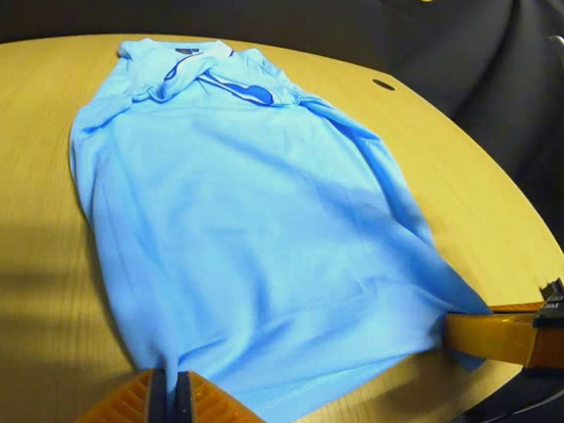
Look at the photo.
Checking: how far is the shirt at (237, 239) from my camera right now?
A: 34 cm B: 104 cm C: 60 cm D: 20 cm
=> D
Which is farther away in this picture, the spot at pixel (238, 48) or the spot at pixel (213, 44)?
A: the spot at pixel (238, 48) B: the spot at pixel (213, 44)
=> A
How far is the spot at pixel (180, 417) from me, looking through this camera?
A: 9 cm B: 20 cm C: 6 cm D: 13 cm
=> A
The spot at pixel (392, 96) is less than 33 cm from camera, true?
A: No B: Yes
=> A
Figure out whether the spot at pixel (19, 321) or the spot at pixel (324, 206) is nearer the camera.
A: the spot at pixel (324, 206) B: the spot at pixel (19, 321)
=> B
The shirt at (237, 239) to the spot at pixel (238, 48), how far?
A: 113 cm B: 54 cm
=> B
